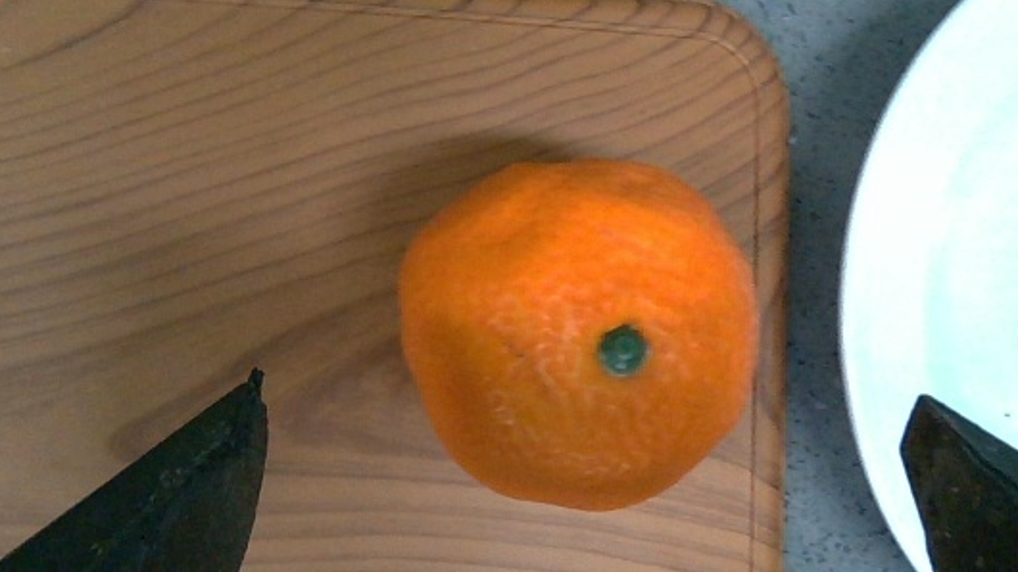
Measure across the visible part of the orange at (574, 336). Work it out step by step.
Real size ≈ 6.6 cm
Endpoints: (404, 348), (754, 324)
Size in pixels = √((754 - 404)² + (348 - 324)²) = 351 px
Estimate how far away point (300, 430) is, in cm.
18.7
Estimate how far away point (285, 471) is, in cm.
18.7
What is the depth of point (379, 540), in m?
0.192
